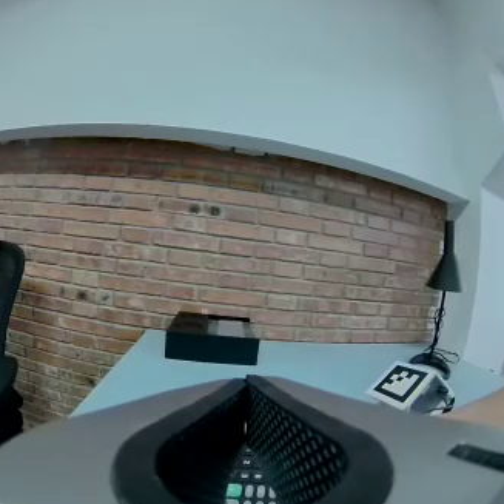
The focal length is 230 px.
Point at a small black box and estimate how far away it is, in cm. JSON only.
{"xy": [194, 338], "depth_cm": 57.3}
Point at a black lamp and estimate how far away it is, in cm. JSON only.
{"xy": [446, 278], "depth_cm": 57.5}
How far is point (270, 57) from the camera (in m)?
0.629
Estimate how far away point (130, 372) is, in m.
0.469
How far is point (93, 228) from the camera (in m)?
0.728
